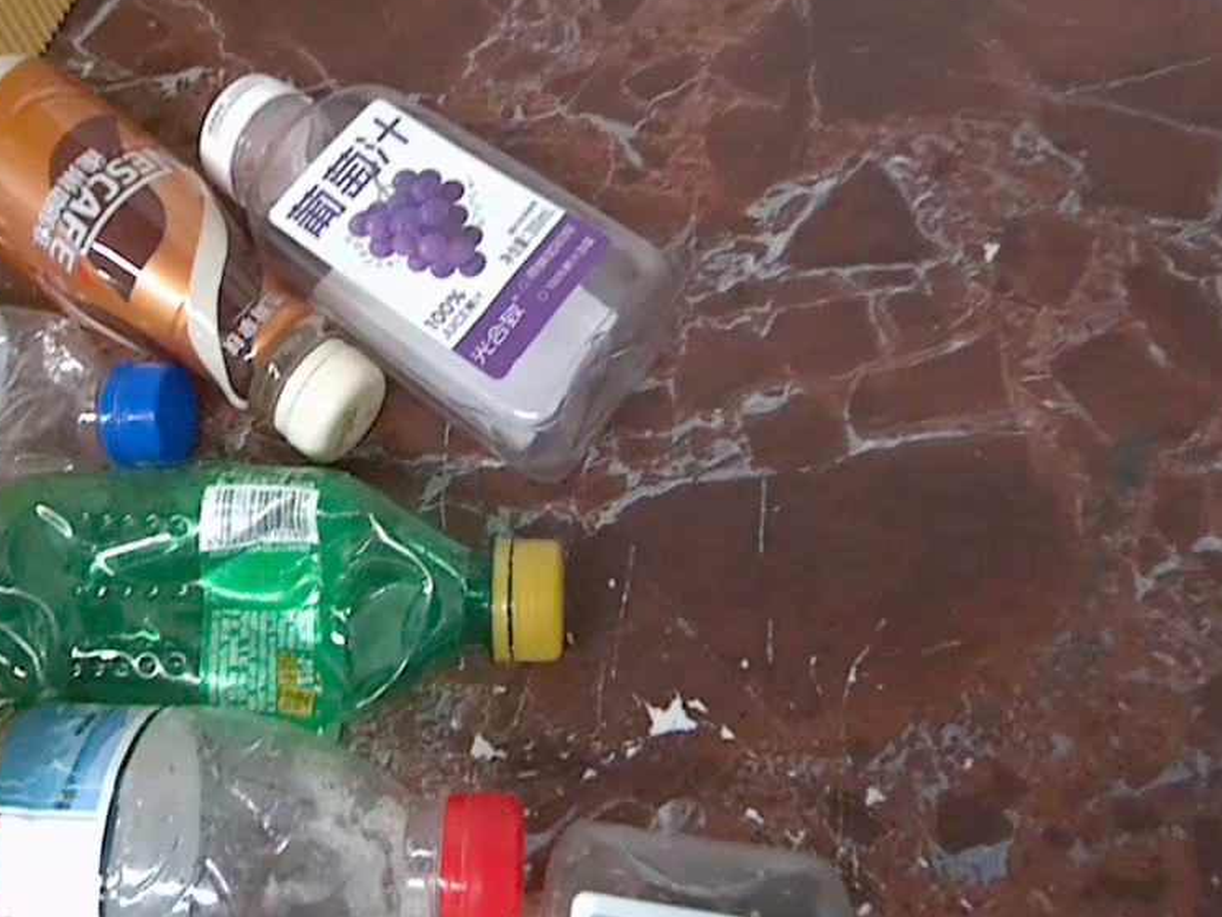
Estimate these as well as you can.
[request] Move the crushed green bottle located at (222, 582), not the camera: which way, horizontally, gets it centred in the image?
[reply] right
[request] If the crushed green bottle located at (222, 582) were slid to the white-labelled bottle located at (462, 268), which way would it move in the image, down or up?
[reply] up
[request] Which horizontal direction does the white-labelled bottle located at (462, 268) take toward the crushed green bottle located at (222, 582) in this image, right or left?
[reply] left
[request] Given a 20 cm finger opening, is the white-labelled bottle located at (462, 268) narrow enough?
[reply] yes
